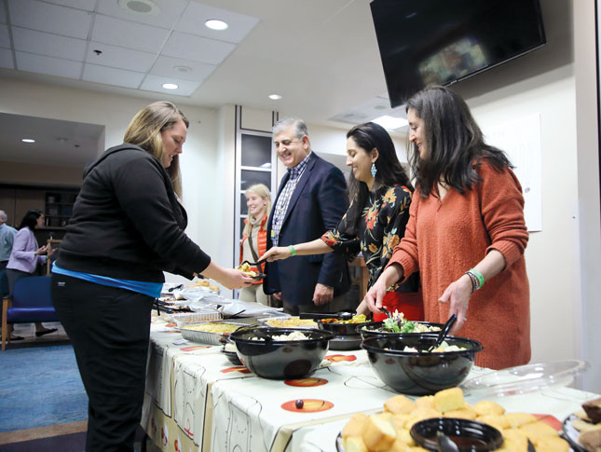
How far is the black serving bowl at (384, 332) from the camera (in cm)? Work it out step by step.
Edges: (358, 330), (441, 328)
Physical size ≈ 19.3 cm
Apparent size = √((441 - 358)² + (330 - 328)²) = 83 px
Focal length ≈ 450 px
Distance from the camera = focal length × physical size / apparent size = 450 × 19.3 / 83 = 104.6 cm
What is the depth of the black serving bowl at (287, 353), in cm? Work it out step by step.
Edges: (229, 337), (329, 341)
Physical size ≈ 19.9 cm
Apparent size = √((329 - 229)² + (341 - 337)²) = 100 px
Distance from the camera = focal length × physical size / apparent size = 450 × 19.9 / 100 = 89.5 cm
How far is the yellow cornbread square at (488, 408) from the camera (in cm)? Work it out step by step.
Edges: (472, 409), (503, 408)
Physical size ≈ 3.9 cm
Apparent size = √((503 - 472)² + (409 - 408)²) = 31 px
Distance from the camera = focal length × physical size / apparent size = 450 × 3.9 / 31 = 56.6 cm
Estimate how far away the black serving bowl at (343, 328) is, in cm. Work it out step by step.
Edges: (317, 324), (370, 321)
Physical size ≈ 14.3 cm
Apparent size = √((370 - 317)² + (324 - 321)²) = 53 px
Distance from the camera = focal length × physical size / apparent size = 450 × 14.3 / 53 = 121.4 cm
